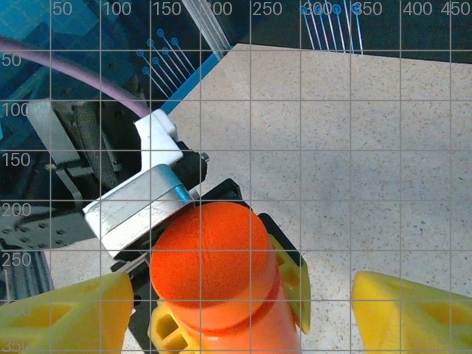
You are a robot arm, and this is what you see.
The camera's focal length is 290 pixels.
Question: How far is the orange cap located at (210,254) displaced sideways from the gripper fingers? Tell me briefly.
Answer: Approximately 11 millimeters left.

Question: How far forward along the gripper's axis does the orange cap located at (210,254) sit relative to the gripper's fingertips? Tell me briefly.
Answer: 10 millimeters more.

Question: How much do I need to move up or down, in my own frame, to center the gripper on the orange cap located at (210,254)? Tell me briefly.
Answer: Approximately 5 millimeters up.

